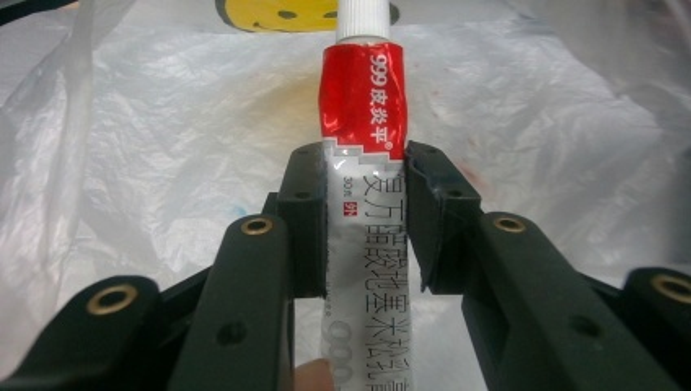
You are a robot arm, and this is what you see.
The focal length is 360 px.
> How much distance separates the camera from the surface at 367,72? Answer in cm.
9.0 cm
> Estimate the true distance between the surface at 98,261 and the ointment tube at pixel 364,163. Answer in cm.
17.4 cm
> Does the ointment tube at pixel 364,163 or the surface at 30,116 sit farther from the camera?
The surface at 30,116
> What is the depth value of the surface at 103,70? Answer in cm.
28.2 cm
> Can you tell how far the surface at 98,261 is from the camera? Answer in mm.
189 mm
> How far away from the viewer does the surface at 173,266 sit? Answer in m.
0.190 m
